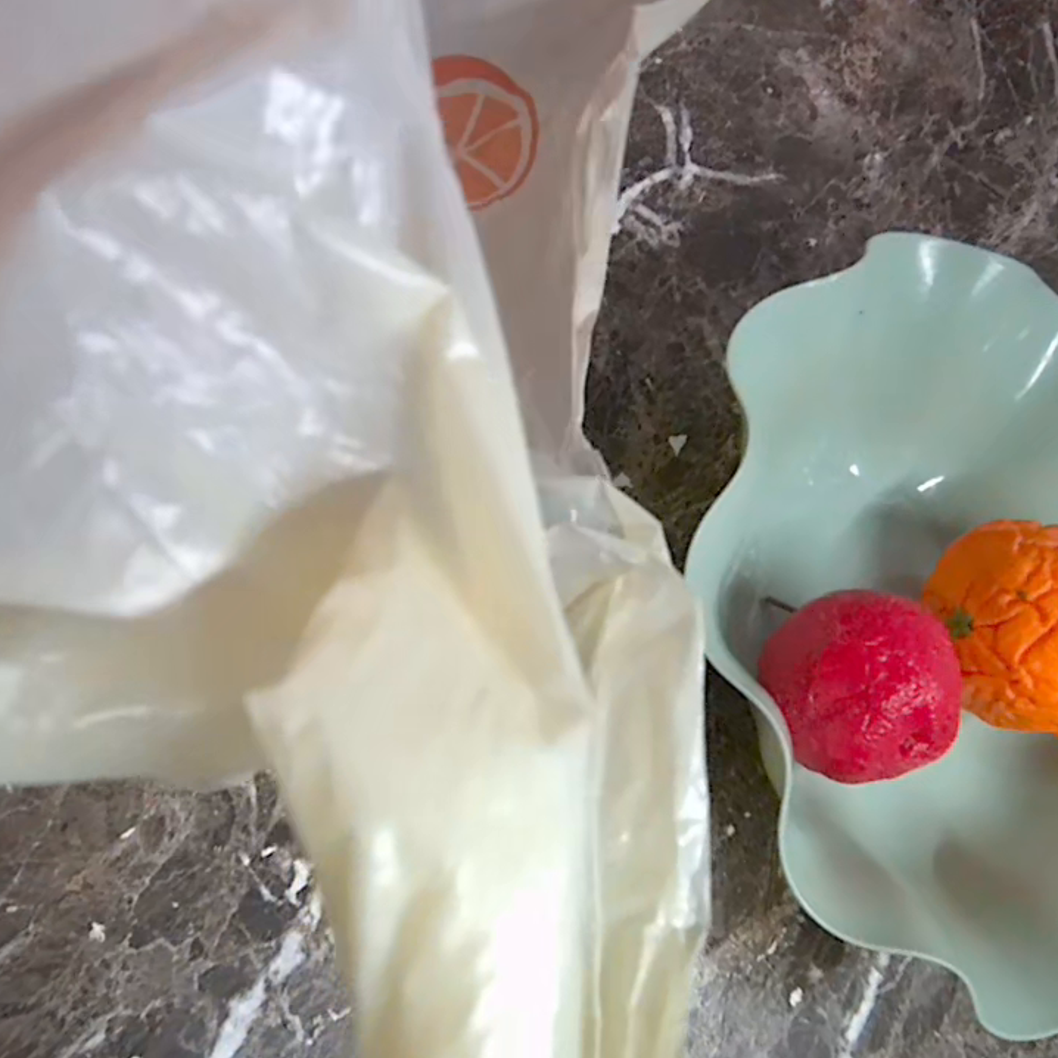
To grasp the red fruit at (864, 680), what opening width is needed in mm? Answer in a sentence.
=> To grasp the red fruit at (864, 680), the gripper must open about 52mm.
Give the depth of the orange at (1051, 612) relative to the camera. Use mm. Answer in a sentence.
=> In camera coordinates, the orange at (1051, 612) has a depth of 308mm.
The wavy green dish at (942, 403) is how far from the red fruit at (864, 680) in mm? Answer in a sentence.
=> The actual distance between the red fruit at (864, 680) and the wavy green dish at (942, 403) is close to 123mm.
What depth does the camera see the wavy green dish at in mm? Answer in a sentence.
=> From where the picture was taken, the wavy green dish is about 352mm away.
